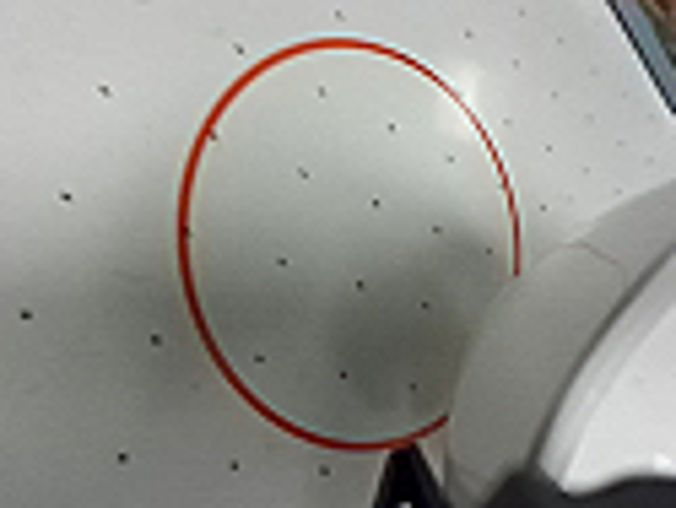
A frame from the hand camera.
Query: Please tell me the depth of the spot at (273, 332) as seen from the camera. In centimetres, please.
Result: 13.6 cm
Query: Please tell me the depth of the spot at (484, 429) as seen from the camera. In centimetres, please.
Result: 10.7 cm
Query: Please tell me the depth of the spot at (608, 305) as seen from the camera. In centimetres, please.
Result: 9.2 cm
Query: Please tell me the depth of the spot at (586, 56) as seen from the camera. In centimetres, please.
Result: 25.7 cm
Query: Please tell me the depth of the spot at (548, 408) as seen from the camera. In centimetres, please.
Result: 9.2 cm
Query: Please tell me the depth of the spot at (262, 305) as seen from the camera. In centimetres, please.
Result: 13.5 cm
